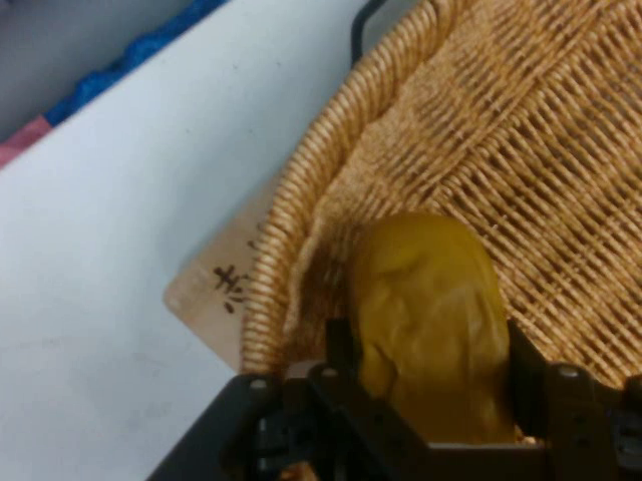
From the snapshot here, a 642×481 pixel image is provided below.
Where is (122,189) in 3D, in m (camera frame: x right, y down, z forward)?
(-0.082, -0.021, 0.252)

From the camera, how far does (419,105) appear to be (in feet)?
0.73

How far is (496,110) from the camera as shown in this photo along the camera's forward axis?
0.23 m

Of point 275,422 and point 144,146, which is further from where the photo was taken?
point 144,146

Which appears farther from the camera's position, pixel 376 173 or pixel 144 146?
pixel 144 146

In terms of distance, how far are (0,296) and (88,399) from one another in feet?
0.18

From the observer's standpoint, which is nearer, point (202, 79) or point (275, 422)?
point (275, 422)

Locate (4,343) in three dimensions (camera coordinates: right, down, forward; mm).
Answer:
(-127, 42, 246)

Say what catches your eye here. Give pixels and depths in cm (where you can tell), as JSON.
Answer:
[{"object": "basket wall", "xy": [300, 242]}, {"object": "potato", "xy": [432, 321], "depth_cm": 15.8}]

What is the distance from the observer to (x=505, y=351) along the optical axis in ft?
0.52

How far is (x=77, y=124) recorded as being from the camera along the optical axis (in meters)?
0.26

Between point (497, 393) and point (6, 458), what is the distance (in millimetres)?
196

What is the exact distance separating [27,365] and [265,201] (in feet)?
0.38

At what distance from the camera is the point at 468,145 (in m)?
0.23

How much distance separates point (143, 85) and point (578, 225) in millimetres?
183

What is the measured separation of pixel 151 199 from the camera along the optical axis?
252 millimetres

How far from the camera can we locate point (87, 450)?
0.794 feet

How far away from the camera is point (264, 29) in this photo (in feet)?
0.84
